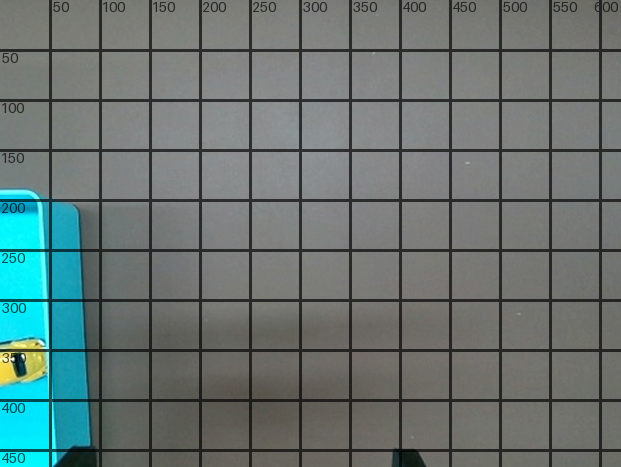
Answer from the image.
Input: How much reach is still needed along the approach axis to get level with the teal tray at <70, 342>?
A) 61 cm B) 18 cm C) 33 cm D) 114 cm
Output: C
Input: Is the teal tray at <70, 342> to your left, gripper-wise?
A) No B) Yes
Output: B
